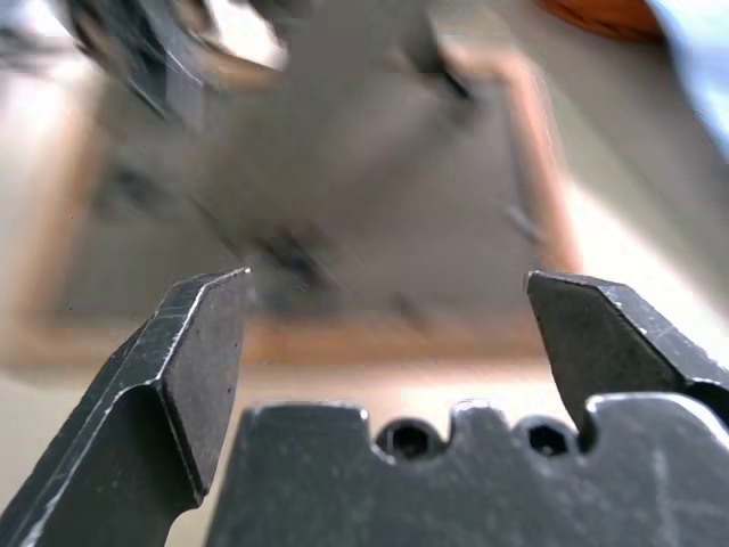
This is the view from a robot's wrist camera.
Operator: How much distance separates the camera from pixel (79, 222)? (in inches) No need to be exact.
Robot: 8
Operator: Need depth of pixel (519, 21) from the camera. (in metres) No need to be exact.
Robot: 0.32
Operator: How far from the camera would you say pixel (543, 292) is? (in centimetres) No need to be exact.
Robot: 10
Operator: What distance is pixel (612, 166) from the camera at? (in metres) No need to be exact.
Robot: 0.26
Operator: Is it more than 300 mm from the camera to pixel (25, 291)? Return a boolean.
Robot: False
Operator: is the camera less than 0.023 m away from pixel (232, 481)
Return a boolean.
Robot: False
